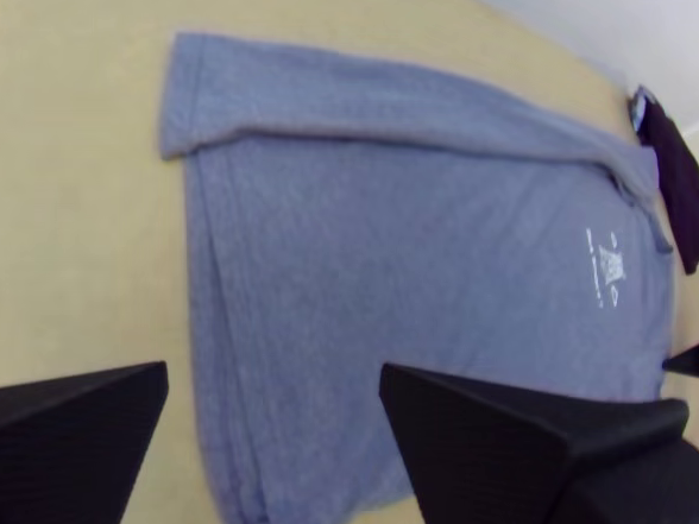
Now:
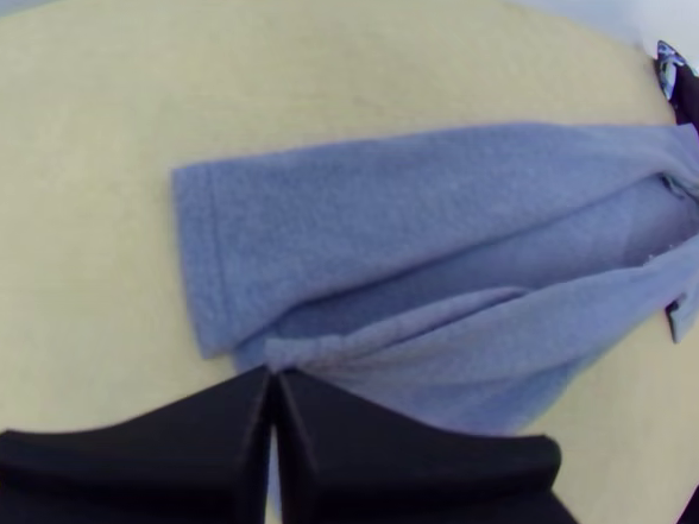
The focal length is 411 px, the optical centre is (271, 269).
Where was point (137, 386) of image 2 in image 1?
[100, 167]
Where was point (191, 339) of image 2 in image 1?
[156, 142]
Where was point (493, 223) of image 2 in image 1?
[425, 130]
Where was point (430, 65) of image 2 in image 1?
[399, 25]
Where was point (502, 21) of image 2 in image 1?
[476, 17]
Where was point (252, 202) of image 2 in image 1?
[231, 63]
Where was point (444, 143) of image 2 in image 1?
[395, 71]
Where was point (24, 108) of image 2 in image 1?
out of view
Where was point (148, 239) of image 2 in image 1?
[145, 72]
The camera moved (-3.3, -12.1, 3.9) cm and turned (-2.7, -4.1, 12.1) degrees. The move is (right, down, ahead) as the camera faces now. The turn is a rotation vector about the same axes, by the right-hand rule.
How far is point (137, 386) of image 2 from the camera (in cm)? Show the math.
Match in image 1: (100, 167)
Lens distortion: too large to triangulate
Estimated depth ≈ 21.3 cm
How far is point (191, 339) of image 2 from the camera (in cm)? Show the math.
Match in image 1: (156, 142)
Lens distortion: too large to triangulate
Estimated depth ≈ 22.3 cm
